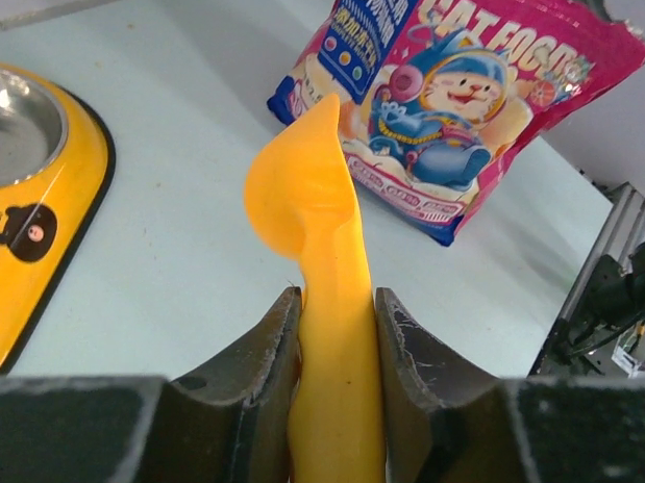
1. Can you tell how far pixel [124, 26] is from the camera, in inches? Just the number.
22.5
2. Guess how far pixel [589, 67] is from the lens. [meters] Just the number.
0.358
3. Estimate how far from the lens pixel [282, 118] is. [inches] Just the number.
21.9
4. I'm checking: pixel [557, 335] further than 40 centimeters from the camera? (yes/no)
yes
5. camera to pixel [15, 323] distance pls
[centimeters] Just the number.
37.6
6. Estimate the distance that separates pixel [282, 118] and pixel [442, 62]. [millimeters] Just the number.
237
